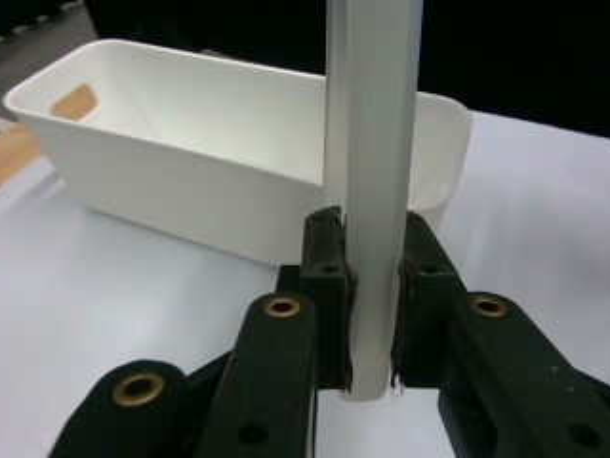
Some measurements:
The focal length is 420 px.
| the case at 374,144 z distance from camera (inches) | 3 |
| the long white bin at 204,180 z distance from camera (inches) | 9 |
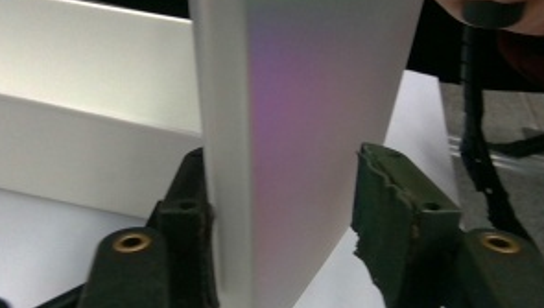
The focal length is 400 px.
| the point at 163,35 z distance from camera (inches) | 10 |
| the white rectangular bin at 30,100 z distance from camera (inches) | 7 |
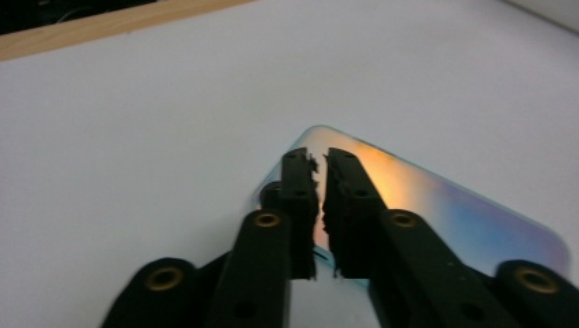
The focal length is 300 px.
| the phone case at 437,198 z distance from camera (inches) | 7 |
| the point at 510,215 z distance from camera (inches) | 6 |
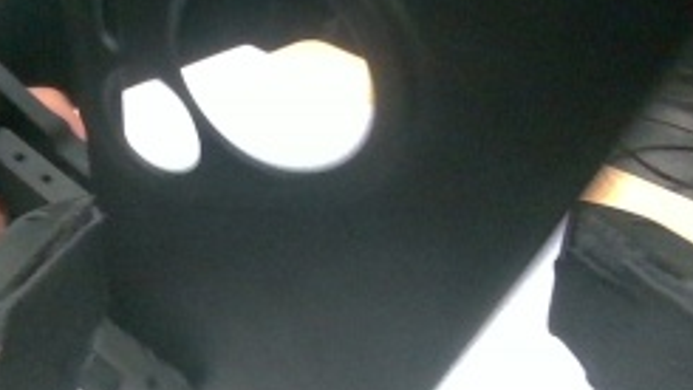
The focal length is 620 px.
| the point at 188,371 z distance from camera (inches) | 6 |
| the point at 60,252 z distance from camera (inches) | 3 |
